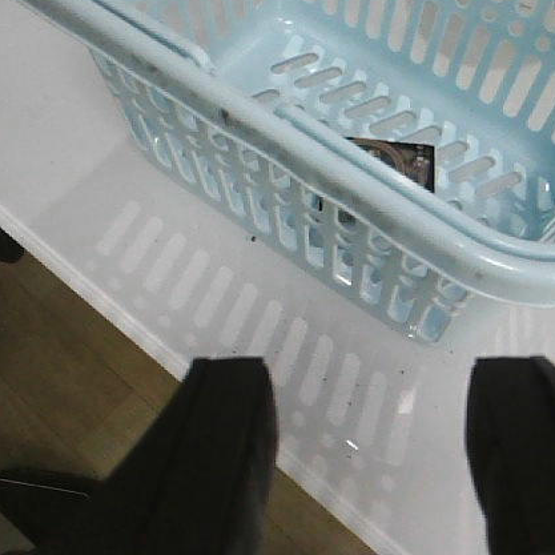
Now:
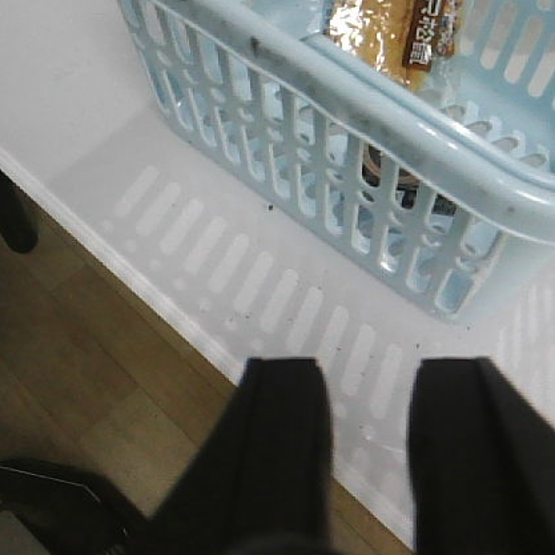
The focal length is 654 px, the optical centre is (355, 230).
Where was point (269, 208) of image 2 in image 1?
[251, 239]
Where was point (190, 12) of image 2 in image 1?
[161, 82]
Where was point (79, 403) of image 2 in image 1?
[74, 411]
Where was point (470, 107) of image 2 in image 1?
[447, 126]
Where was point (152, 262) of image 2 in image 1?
[137, 300]
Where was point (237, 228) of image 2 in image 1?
[220, 261]
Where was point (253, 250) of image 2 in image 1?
[237, 283]
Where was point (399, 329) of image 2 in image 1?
[384, 356]
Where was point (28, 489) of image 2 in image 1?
[28, 500]
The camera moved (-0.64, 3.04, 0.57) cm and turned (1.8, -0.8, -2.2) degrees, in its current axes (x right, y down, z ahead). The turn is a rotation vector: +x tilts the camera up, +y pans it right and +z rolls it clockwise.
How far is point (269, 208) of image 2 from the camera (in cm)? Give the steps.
Same point in image 1: (251, 239)
Lens distortion: small
Without the rotation = (251, 239) rotated by (-1.8, 0.8, 2.2) degrees = (260, 256)
Parallax in y = 256 − 208 = 48 px
Pixels from centre = 256 − 230 = 26 px
Depth = (focal length × move down − pixels from centre × move ahead) ÷ parallax = (654 × 3.04 − 26 × 0.57) ÷ 48 = (1988.16 − 14.82) ÷ 48 = 1973.34 ÷ 48 = 41.1 cm
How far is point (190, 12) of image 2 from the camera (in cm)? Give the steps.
Same point in image 1: (161, 82)
Lens distortion: small
Without the rotation = (161, 82) rotated by (-1.8, 0.8, 2.2) degrees = (178, 97)
Parallax in y = 97 − 12 = 85 px
Pixels from centre = 97 − 230 = -133 px
Depth = (focal length × move down − pixels from centre × move ahead) ÷ parallax = (654 × 3.04 − (-133) × 0.57) ÷ 85 = (1988.16 − (-75.81)) ÷ 85 = 2063.97 ÷ 85 = 24.3 cm
